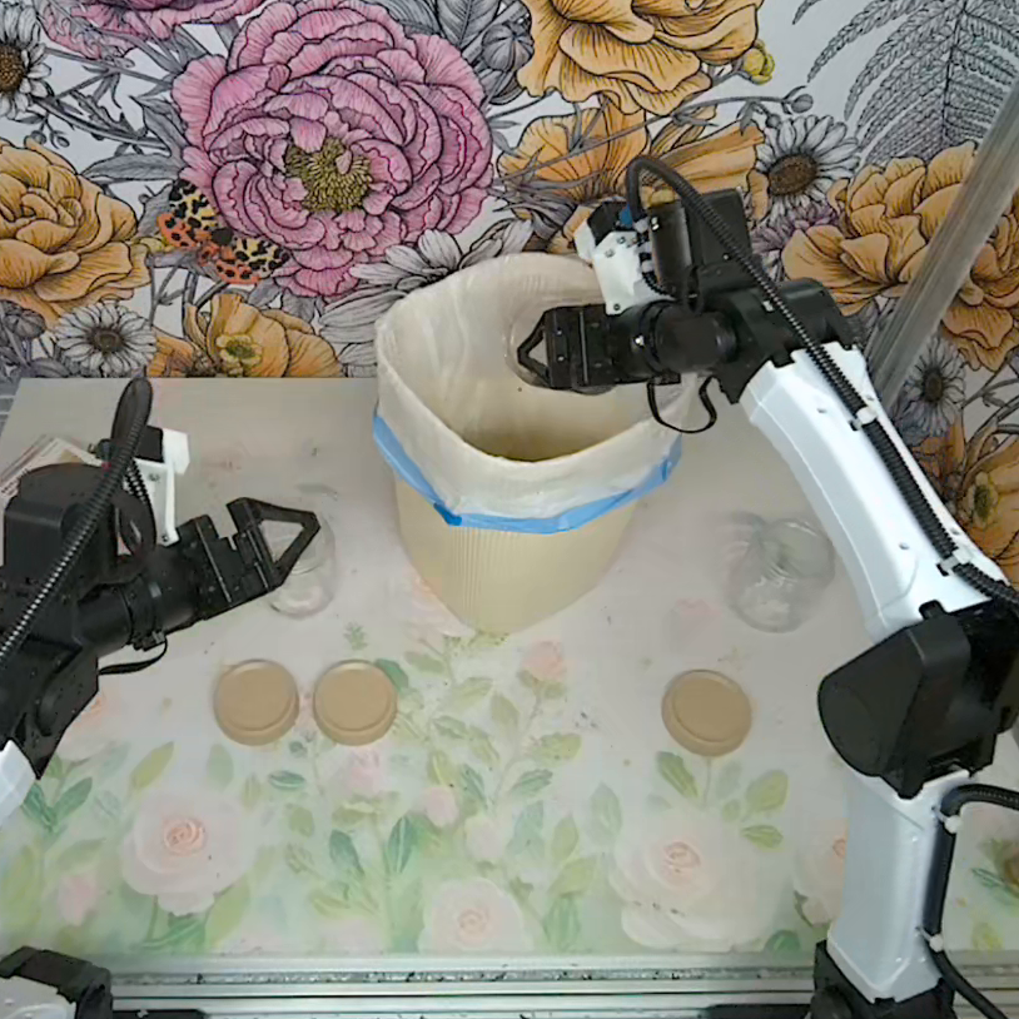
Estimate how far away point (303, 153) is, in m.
1.022
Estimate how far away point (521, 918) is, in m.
0.826
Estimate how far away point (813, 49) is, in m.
0.940
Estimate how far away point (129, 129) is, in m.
0.996
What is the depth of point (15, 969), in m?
0.661
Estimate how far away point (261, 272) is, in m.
1.139
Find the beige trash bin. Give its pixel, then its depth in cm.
(508, 593), 103.6 cm
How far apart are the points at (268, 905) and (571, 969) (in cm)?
26.7
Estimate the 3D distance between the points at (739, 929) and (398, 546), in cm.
49.3
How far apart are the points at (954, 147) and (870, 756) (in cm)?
77.0
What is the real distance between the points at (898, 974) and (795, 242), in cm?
78.1
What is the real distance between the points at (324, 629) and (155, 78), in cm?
59.0
